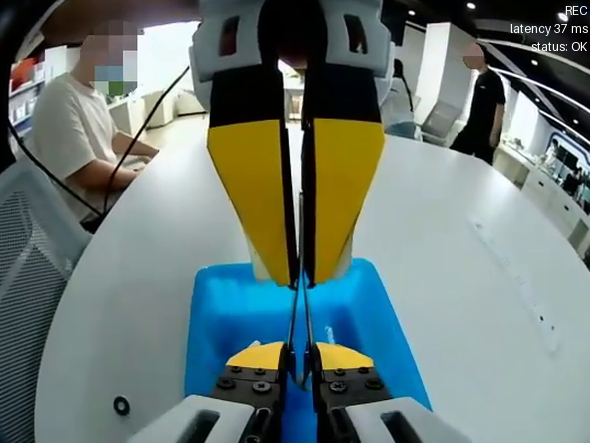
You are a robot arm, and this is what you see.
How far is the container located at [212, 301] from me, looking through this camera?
roughly 14.3 centimeters
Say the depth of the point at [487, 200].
roughly 40.9 centimeters
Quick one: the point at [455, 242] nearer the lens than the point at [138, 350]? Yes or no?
no
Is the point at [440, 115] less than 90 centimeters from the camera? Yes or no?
no
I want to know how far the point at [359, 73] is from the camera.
roughly 6.1 centimeters
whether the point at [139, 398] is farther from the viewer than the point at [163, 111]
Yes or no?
no
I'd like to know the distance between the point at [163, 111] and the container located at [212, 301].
roughly 417.3 centimeters
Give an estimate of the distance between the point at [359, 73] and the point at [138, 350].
roughly 21.7 centimeters
